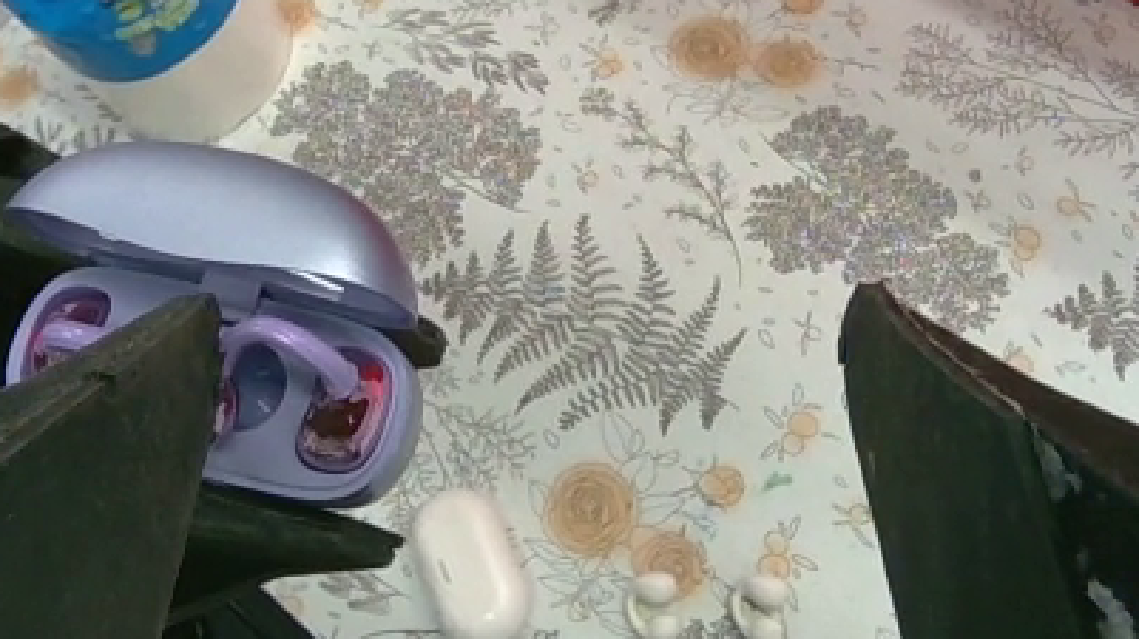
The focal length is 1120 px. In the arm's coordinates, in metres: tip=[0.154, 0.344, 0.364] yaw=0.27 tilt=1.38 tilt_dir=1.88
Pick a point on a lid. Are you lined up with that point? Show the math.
Lid: at (197, 211)
Where the gripper would land if lowered straight down: (722, 634)
Gap right in the image ≈ -0.044 m
Gap up in the image ≈ 0.015 m
Image right, in the arm's axes = (cos(yaw), sin(yaw)) = (cos(0.27), sin(0.27)) = (0.964, 0.267)
Image up, in the arm's axes = (-sin(yaw), cos(yaw)) = (-0.267, 0.964)
Move = gap right × image right + gap up × image up = -0.044 × (0.964, 0.267) + 0.015 × (-0.267, 0.964) = (-0.046, 0.003) m
New position = tip + move = (0.154, 0.344) + (-0.046, 0.003) = (0.108, 0.347) m
Length of the move = √((-0.046)² + 0.003²) = 0.046 m
Lined up (within 0.02 m)? 0.046 ≥ 0.02, so no
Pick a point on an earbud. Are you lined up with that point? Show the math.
Earbud: at (759, 600)
Where the gripper would land if lowered straight down: (722, 634)
Gap right in the image ≈ 0.017 m
Gap up in the image ≈ 0.011 m
Image right, in the arm's axes = (cos(yaw), sin(yaw)) = (cos(0.27), sin(0.27)) = (0.964, 0.267)
Image up, in the arm's axes = (-sin(yaw), cos(yaw)) = (-0.267, 0.964)
Move = gap right × image right + gap up × image up = 0.017 × (0.964, 0.267) + 0.011 × (-0.267, 0.964) = (0.013, 0.015) m
New position = tip + move = (0.154, 0.344) + (0.013, 0.015) = (0.167, 0.359) m
Length of the move = √(0.013² + 0.015²) = 0.01985 m
Lined up (within 0.02 m)? 0.01985 < 0.02, so yes
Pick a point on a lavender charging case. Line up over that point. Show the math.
Lavender charging case: at (248, 231)
Where the gripper would land if lowered straight down: (722, 634)
Gap right in the image ≈ -0.037 m
Gap up in the image ≈ 0.012 m
Image right, in the arm's axes = (cos(yaw), sin(yaw)) = (cos(0.27), sin(0.27)) = (0.964, 0.267)
Image up, in the arm's axes = (-sin(yaw), cos(yaw)) = (-0.267, 0.964)
Move = gap right × image right + gap up × image up = -0.037 × (0.964, 0.267) + 0.012 × (-0.267, 0.964) = (-0.039, 0.002) m
New position = tip + move = (0.154, 0.344) + (-0.039, 0.002) = (0.115, 0.346) m
Length of the move = √((-0.039)² + 0.002²) = 0.039 m
Lined up already (within 0.02 m)? 0.039 ≥ 0.02, so no
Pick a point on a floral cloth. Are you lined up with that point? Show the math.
Floral cloth: at (651, 80)
Where the gripper would land if lowered straight down: (722, 634)
Gap right in the image ≈ -0.016 m
Gap up in the image ≈ 0.265 m
Image right, in the arm's axes = (cos(yaw), sin(yaw)) = (cos(0.27), sin(0.27)) = (0.964, 0.267)
Image up, in the arm's axes = (-sin(yaw), cos(yaw)) = (-0.267, 0.964)
Move = gap right × image right + gap up × image up = -0.016 × (0.964, 0.267) + 0.265 × (-0.267, 0.964) = (-0.086, 0.251) m
New position = tip + move = (0.154, 0.344) + (-0.086, 0.251) = (0.068, 0.595) m
Length of the move = √((-0.086)² + 0.251²) = 0.265 m
Lined up (within 0.02 m)? 0.265 ≥ 0.02, so no
